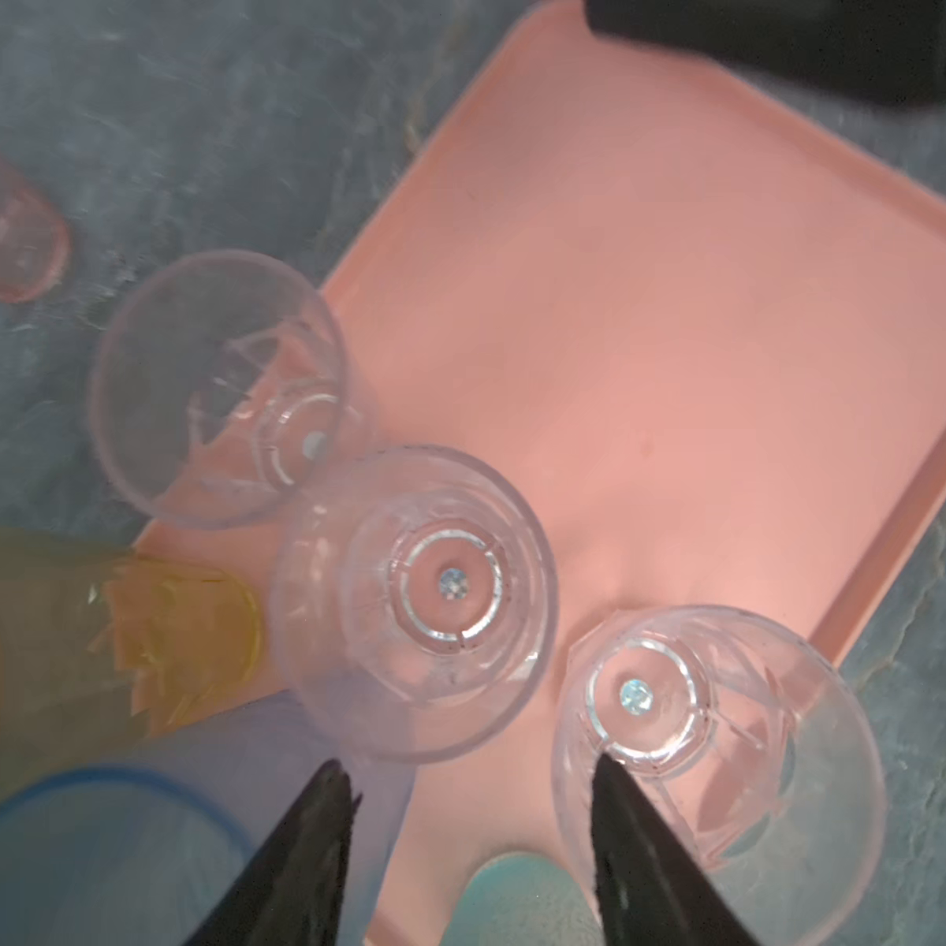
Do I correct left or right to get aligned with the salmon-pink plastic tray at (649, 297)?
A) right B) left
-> A)
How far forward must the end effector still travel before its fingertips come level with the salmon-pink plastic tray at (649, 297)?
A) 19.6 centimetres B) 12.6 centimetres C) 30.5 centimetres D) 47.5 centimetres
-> A)
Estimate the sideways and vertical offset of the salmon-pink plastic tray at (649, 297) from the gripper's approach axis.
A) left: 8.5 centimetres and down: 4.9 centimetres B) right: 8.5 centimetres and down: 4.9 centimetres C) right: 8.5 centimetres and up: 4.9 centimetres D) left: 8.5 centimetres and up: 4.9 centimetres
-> C)
